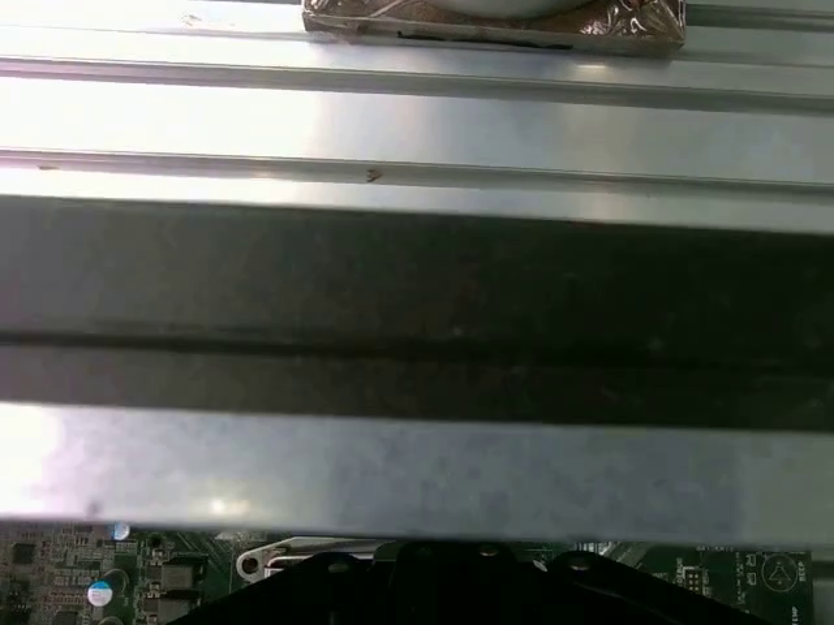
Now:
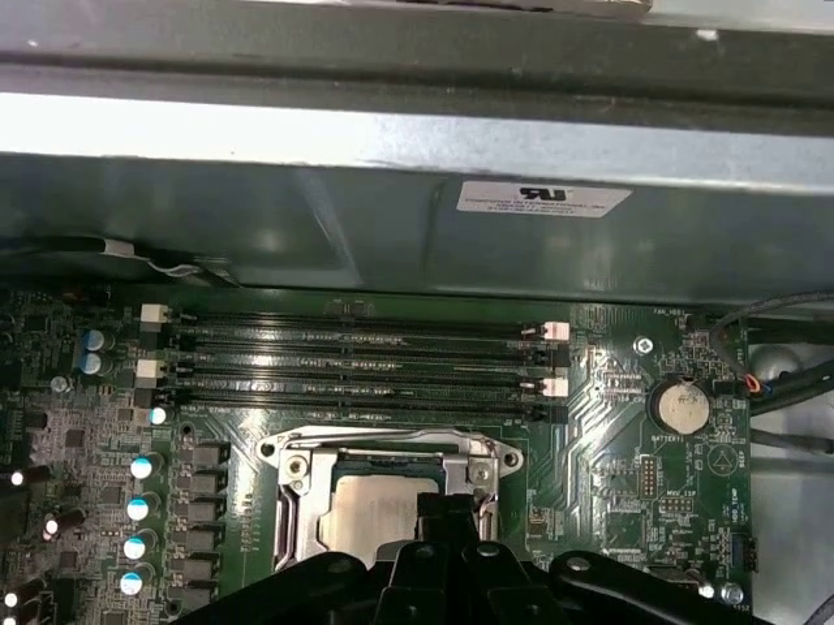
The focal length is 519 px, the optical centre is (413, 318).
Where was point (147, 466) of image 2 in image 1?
[108, 592]
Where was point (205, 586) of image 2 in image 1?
out of view
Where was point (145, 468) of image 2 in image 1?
[105, 593]
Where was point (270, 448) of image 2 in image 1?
[253, 563]
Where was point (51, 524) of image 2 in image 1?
out of view
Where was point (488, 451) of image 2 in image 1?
hidden
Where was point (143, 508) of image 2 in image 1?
out of view
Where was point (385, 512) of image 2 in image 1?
out of view
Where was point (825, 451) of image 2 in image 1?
out of view
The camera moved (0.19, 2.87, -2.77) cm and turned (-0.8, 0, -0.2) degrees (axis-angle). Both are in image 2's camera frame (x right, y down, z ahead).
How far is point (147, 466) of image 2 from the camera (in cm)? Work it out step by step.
Match in image 1: (108, 592)
Lens distortion: small
Without the rotation = (108, 592) rotated by (0.8, 0, 0.2) degrees = (109, 582)
Disparity in y = 582 − 466 = 116 px
Pixels from centre = 582 − 318 = 264 px
Depth = (focal length × move down − pixels from centre × move ahead) / disparity = (519 × 2.87 − 264 × (-2.77)) / 116 = (1489.53 − (-731.28)) / 116 = 2220.81 / 116 = 19.1 cm
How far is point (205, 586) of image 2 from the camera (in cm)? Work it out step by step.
Match in image 1: out of view, so can't triangulate
Estimated depth ≈ 18.9 cm
